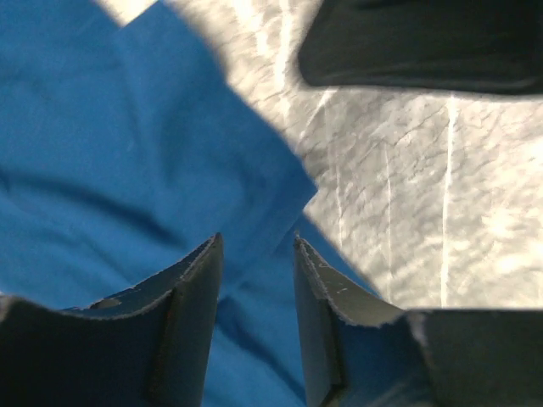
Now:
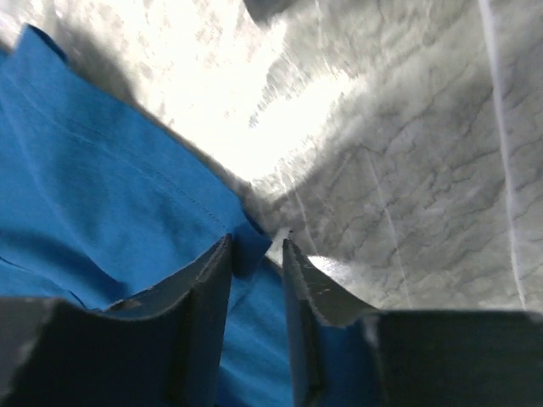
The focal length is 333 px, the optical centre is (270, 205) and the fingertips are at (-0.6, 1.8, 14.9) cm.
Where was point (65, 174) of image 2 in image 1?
[170, 122]
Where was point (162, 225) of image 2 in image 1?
[236, 176]
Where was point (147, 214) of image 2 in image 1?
[223, 167]
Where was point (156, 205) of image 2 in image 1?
[233, 160]
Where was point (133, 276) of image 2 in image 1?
[191, 221]
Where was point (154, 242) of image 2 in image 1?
[222, 190]
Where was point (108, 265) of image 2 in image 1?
[172, 209]
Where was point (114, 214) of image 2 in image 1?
[192, 165]
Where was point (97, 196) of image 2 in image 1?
[183, 147]
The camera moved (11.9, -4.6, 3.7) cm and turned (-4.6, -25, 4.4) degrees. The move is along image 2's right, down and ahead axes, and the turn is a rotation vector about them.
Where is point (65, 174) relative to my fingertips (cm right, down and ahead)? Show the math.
Match in image 1: (170, 122)
Lens distortion: small
Corrected for the turn = (170, 122) rotated by (4.6, 25, -4.4) degrees = (311, 99)
Parallax in x = 311 - 65 = 246 px
Pixels from centre = 311 - 270 = 41 px
Depth = (focal length * move right - pixels from centre * move ahead) / parallax = (333 * 11.9 - 41 * 3.7) / 246 = (3962.7 - 151.7) / 246 = 3811 / 246 = 15.5 cm
Right of the camera = (x - centre x) * depth / focal length = (65 - 270) * 15.5 / 333 = -9.5 cm
Down from the camera = (y - centre y) * depth / focal length = (174 - 205) * 15.5 / 333 = -1.4 cm
From the fingertips = (right, down, depth) - fingertips = (-9.5, -1.4, 15.5) - (-0.6, 1.8, 14.9) = (-8.9, -3.2, 0.6) cm
Between the fingers? no
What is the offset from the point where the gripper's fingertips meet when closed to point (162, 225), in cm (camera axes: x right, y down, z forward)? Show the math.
Match in image 1: (236, 176)
Lens distortion: small
Corrected for the turn = (236, 176) rotated by (4.6, 25, -4.4) degrees = (383, 143)
Parallax in x = 383 - 162 = 221 px
Pixels from centre = 383 - 270 = 113 px
Depth = (focal length * move right - pixels from centre * move ahead) / parallax = (333 * 11.9 - 113 * 3.7) / 221 = (3962.7 - 418.1) / 221 = 3544.6 / 221 = 16.0 cm
Right of the camera = (x - centre x) * depth / focal length = (162 - 270) * 16.0 / 333 = -5.2 cm
Down from the camera = (y - centre y) * depth / focal length = (225 - 205) * 16.0 / 333 = 1.0 cm
From the fingertips = (right, down, depth) - fingertips = (-5.2, 1.0, 16.0) - (-0.6, 1.8, 14.9) = (-4.6, -0.8, 1.1) cm
Between the fingers? maybe
